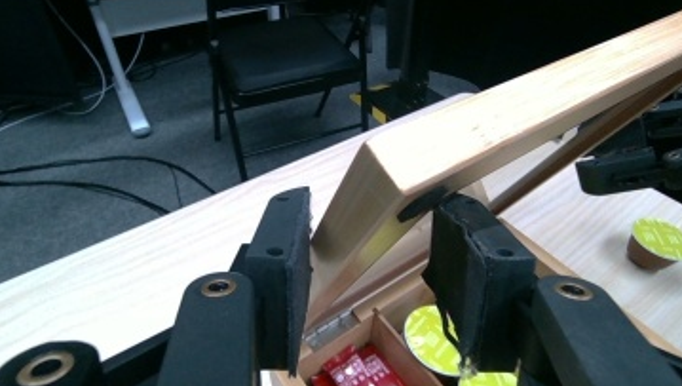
Looking at the spot at pixel (x=677, y=250) and the spot at pixel (x=359, y=367), what sits nearer the lens is the spot at pixel (x=359, y=367).
The spot at pixel (x=246, y=270) lies at roughly 0.07 m from the camera.
The spot at pixel (x=382, y=115) is at a depth of 1.63 m.
The distance between the lens and the spot at pixel (x=82, y=31) is 1.69 m.
The range from the camera to the spot at pixel (x=375, y=111) is 1.65 m.
The spot at pixel (x=122, y=158) is at a depth of 1.51 m.
